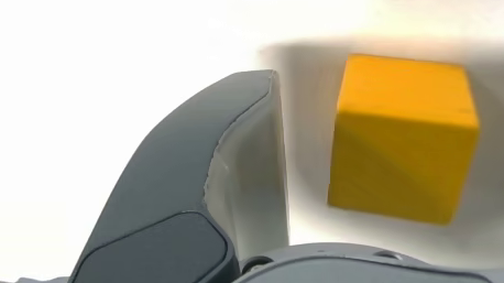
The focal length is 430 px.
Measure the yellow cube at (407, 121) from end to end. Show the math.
True size: about 5.5 cm
Edge pixels: (394, 217), (416, 60)
Size in pixels = sqrt((416 - 394)^2 + (217 - 60)^2) = 159 px
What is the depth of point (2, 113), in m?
0.224
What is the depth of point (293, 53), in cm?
16.5
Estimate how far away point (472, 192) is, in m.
0.178
